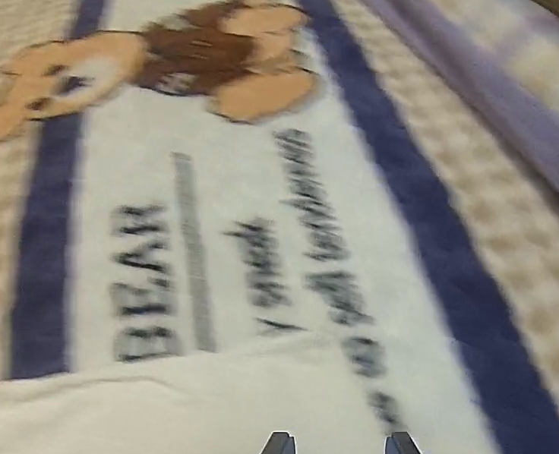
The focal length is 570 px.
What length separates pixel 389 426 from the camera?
0.607ft

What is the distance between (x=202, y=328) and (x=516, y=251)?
14.0 centimetres

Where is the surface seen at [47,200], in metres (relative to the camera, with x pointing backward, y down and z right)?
(-0.283, -0.017, -0.123)

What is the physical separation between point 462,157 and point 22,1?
1.536 ft

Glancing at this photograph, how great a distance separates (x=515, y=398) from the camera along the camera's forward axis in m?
0.188

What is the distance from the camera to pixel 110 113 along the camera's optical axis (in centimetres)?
33.0

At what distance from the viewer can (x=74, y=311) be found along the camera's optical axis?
23.2 cm

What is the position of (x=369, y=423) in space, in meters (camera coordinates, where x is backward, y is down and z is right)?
(-0.186, 0.068, 0.031)

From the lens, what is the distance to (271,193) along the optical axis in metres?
0.271

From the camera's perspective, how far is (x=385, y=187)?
0.882 ft

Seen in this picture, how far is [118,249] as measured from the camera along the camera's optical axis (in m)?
0.254

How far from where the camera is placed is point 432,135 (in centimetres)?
29.7

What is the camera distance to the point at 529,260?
0.764 ft

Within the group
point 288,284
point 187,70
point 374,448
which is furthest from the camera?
point 187,70

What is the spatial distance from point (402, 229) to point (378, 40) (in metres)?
0.179

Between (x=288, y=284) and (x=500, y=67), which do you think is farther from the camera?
(x=500, y=67)

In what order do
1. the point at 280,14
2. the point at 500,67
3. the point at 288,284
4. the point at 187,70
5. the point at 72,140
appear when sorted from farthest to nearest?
the point at 280,14, the point at 187,70, the point at 72,140, the point at 500,67, the point at 288,284

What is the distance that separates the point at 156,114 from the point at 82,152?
0.159 ft

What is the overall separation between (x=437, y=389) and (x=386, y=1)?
300 millimetres

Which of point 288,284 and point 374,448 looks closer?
point 374,448

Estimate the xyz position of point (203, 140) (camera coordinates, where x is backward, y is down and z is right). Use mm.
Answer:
(-303, -47, -41)

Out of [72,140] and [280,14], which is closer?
[72,140]

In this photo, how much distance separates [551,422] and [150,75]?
30.4cm
